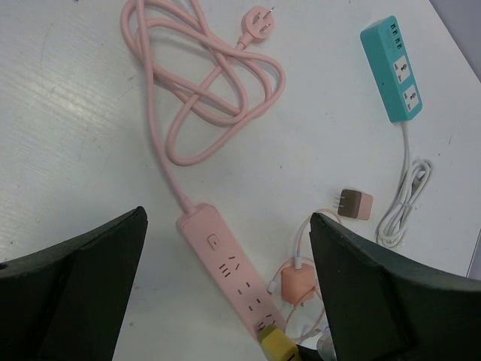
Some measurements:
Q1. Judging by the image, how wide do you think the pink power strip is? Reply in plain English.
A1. The real width of the pink power strip is roughly 0.044 meters.

